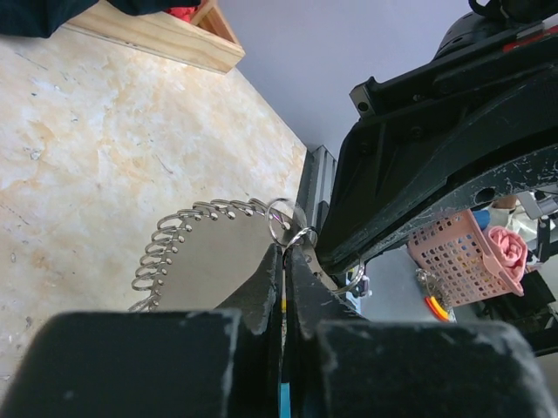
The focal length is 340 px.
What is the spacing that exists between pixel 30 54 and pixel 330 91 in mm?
535

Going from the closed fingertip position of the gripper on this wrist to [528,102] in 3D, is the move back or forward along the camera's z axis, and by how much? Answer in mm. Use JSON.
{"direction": "back", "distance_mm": 20}

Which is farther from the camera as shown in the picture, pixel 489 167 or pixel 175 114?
pixel 175 114

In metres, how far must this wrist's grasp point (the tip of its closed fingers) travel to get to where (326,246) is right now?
0.021

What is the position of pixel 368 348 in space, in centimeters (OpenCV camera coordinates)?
(0.8, 1.3, 3.2)

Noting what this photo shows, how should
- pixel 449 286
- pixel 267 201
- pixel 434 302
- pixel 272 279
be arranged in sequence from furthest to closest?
pixel 449 286
pixel 434 302
pixel 267 201
pixel 272 279

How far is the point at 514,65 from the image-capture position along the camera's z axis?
0.137 meters

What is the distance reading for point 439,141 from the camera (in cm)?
14.5

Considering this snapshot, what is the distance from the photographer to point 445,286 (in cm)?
87.7

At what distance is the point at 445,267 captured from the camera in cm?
86.0

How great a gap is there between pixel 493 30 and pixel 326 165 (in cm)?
54.9

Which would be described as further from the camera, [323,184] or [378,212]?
[323,184]

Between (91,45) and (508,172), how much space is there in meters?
0.408

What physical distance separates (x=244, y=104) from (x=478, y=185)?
495 millimetres

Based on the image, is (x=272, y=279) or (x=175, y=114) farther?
(x=175, y=114)

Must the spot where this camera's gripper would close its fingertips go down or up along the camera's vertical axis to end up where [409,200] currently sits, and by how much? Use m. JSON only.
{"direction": "up", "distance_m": 0.023}

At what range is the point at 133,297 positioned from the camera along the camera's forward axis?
263 millimetres

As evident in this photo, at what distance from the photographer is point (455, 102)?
5.99 inches

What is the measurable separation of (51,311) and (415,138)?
0.243 m

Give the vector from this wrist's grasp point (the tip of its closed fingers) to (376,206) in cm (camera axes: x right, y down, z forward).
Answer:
(4.1, -2.0, 0.4)

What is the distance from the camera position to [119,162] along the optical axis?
0.319 meters

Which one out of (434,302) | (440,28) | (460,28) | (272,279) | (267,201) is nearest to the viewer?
(272,279)

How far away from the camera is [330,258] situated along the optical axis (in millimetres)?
153

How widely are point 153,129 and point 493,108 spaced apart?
336 millimetres

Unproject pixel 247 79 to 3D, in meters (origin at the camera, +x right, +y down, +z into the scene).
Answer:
(-0.070, -0.250, 0.653)

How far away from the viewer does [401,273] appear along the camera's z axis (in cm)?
76.7

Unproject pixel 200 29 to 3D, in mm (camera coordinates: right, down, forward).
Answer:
(-115, -249, 466)
